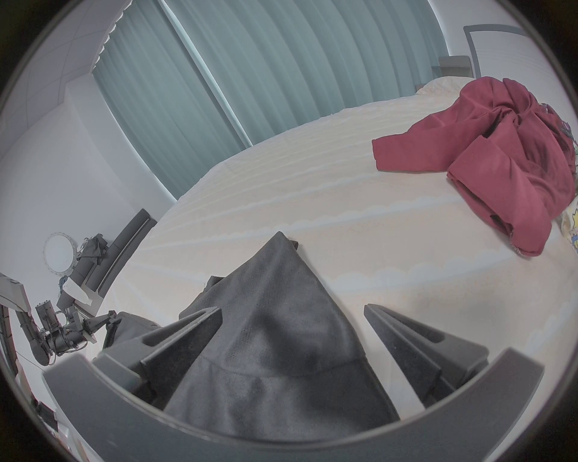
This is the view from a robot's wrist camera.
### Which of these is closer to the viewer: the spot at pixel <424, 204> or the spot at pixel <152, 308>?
That would be the spot at pixel <424, 204>.

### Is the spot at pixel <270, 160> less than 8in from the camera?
no

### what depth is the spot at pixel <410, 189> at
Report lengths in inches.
It's 5.9in away.

